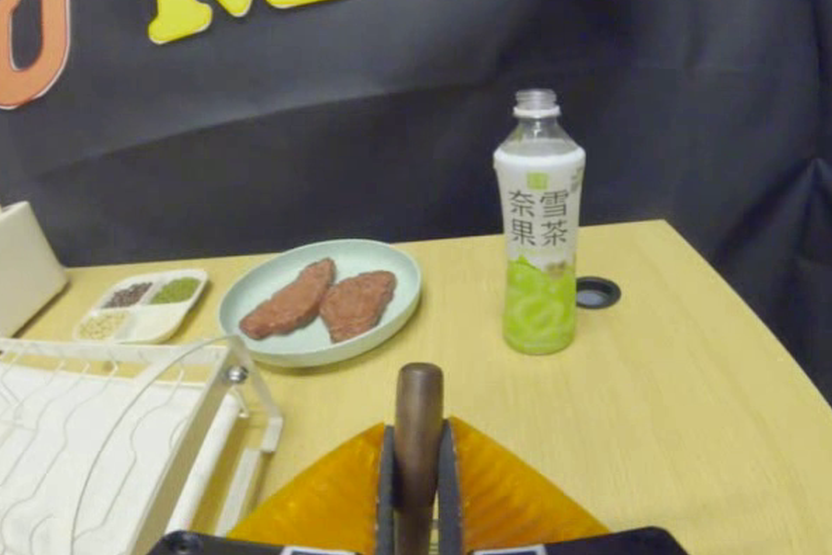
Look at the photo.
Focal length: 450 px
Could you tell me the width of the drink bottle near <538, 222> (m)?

0.048 m wide.

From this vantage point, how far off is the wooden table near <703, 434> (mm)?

I'd estimate 229 mm.

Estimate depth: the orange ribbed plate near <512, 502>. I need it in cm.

I'd say 9.3 cm.

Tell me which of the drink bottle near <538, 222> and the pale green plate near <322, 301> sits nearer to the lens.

That would be the drink bottle.

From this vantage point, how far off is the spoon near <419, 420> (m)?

0.125 m from the camera.

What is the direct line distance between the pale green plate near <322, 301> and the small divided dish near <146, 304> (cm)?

About 23.5 cm apart.

